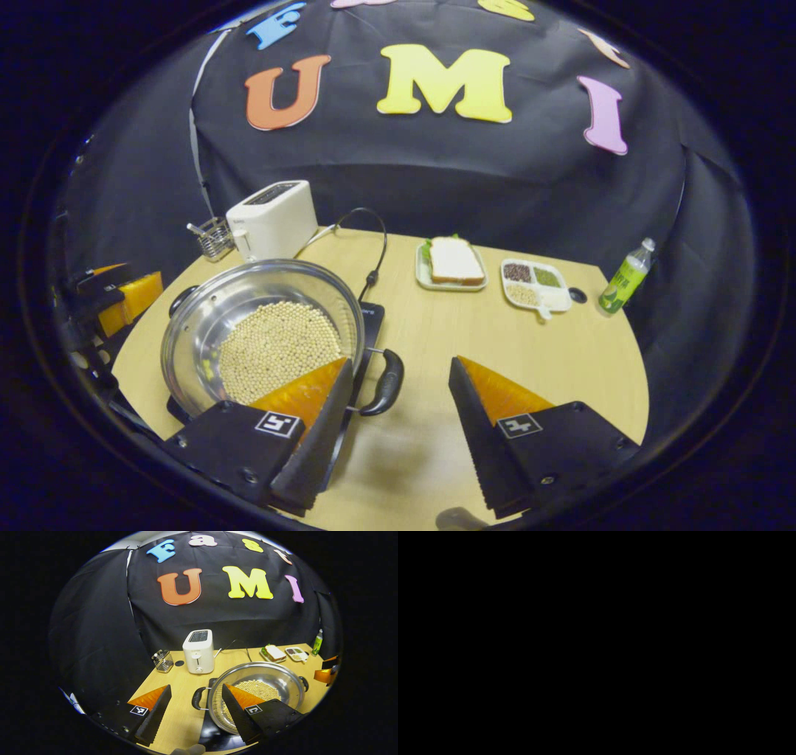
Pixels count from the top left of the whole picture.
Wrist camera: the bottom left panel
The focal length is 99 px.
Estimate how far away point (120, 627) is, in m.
0.520
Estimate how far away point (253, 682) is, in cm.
26.5
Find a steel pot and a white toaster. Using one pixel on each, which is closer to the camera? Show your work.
Steel pot: at (273, 677), depth ≈ 24.3 cm
White toaster: at (199, 651), depth ≈ 37.7 cm
Compare the depths: 24.3 < 37.7
Answer: steel pot
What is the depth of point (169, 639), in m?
0.693
